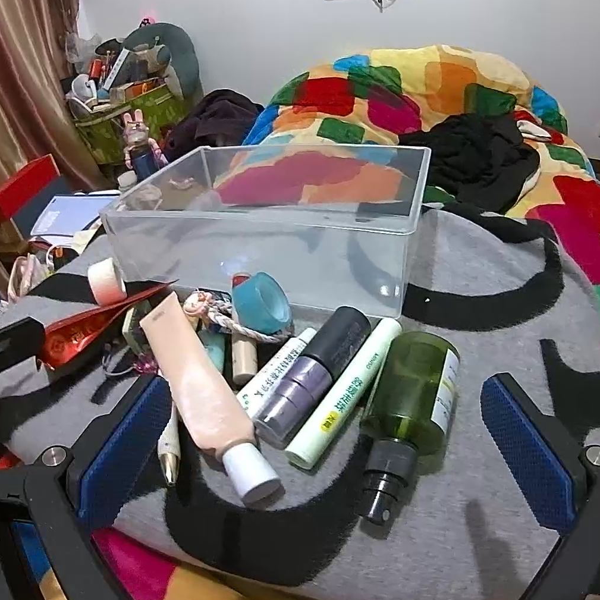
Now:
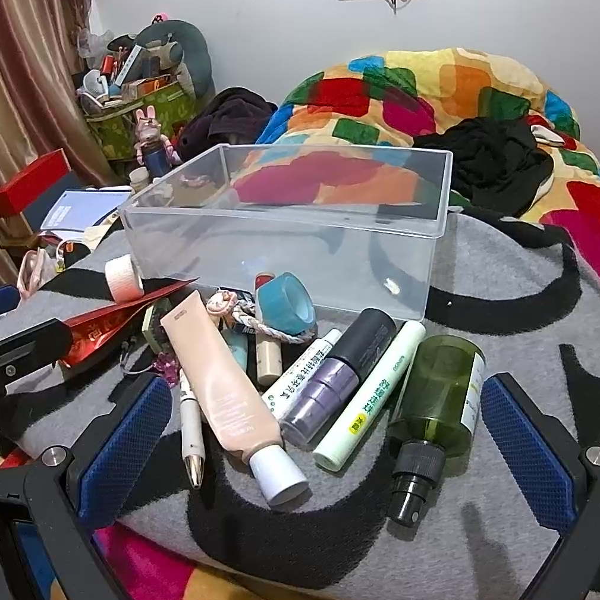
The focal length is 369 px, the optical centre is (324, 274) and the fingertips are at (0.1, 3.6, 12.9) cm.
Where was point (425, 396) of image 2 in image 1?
[397, 393]
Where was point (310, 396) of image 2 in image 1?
[282, 394]
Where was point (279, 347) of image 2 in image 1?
[255, 346]
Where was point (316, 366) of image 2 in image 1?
[289, 364]
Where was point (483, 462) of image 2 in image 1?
[459, 459]
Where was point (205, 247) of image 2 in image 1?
[186, 249]
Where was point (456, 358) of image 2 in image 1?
[428, 355]
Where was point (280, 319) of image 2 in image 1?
[255, 319]
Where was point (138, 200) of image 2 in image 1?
[125, 203]
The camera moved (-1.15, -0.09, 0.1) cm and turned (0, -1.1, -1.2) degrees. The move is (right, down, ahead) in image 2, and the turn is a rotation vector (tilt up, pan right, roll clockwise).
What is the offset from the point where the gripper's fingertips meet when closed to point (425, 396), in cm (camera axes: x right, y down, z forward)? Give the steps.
In image 1: (397, 393)
Lens distortion: too large to triangulate
Depth by eye ~ 15.8 cm
Right of the camera ~ 4.7 cm
Down from the camera ~ 5.6 cm
Offset = (right, down, depth) - fingertips = (4.7, 5.6, 15.8) - (0.1, 3.6, 12.9) = (4.6, 2.0, 2.9) cm
Would closing now pinch that exact spot? no
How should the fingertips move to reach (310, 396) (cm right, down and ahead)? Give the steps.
In image 1: (282, 394)
Lens distortion: small
Corrected for the turn = (282, 394) rotated by (0, 1.1, 1.2) degrees = (287, 393)
Disparity in x = 287 - 310 = -23 px
Pixels from centre = 287 - 324 = -37 px
Depth = (focal length * move right - pixels from centre * move ahead) / disparity = (369 * (-1.15) - (-37) * 0.1) / (-23) = (-424.35 - (-3.7)) / (-23) = -420.65 / (-23) = 18.3 cm
Right of the camera ~ -0.7 cm
Down from the camera ~ 6.3 cm
Offset = (right, down, depth) - fingertips = (-0.7, 6.3, 18.3) - (0.1, 3.6, 12.9) = (-0.8, 2.7, 5.4) cm
Would closing now pinch that exact spot? no
